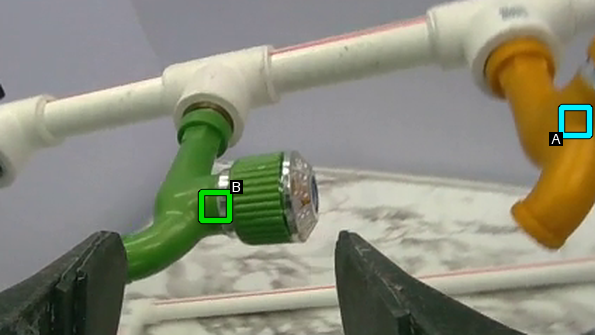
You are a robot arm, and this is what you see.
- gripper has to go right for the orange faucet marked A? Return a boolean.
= true
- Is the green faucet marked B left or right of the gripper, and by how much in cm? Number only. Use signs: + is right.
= -0.7
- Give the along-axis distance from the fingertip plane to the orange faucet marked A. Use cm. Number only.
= 5.1
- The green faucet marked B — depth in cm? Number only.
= 22.3
